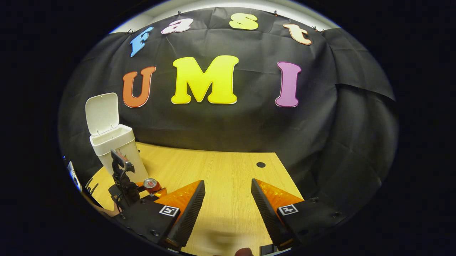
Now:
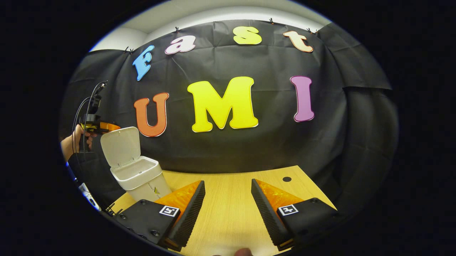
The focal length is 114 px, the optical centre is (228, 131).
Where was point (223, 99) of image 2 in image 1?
[205, 74]
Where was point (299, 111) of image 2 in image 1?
[281, 96]
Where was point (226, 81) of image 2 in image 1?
[211, 58]
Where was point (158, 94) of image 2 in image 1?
[146, 68]
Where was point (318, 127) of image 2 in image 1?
[301, 117]
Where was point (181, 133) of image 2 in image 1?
[161, 105]
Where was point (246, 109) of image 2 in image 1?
[226, 85]
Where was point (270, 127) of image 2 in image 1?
[249, 106]
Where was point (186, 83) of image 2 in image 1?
[173, 58]
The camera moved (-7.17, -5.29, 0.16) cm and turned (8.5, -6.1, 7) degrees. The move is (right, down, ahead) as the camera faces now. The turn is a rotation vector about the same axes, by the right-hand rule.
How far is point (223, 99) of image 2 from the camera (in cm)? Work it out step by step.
Match in image 1: (205, 74)
Lens distortion: too large to triangulate
Depth by eye ≈ 57.5 cm
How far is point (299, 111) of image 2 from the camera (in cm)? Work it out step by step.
Match in image 1: (281, 96)
Lens distortion: too large to triangulate
Depth by eye ≈ 56.1 cm
